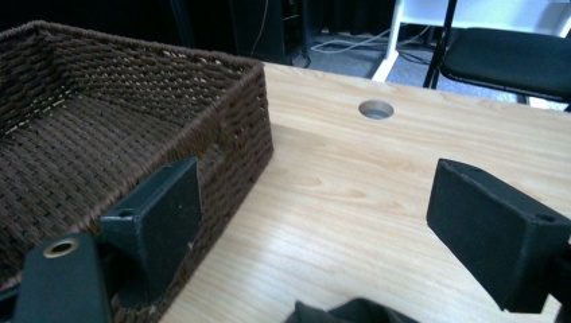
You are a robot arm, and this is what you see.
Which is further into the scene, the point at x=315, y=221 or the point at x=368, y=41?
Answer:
the point at x=368, y=41
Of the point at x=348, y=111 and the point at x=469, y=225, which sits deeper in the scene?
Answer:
the point at x=348, y=111
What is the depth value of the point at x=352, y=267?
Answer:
253 millimeters
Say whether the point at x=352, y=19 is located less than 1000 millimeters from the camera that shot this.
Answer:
no
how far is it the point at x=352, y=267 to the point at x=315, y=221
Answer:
56 millimeters
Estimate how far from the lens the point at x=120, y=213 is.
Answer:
64 millimeters
